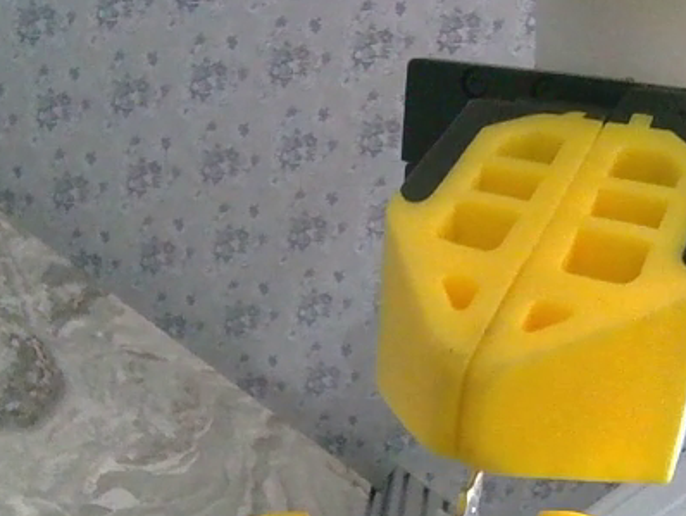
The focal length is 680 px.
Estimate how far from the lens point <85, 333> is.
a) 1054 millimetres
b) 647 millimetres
b)
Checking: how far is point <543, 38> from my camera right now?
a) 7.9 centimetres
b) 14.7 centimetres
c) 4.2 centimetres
b)
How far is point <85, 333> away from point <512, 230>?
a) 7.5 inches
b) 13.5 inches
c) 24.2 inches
c)
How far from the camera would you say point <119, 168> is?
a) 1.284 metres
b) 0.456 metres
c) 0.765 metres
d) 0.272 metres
c)
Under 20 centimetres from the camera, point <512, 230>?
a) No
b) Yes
b)
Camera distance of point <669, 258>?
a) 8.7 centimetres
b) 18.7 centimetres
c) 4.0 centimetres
a)
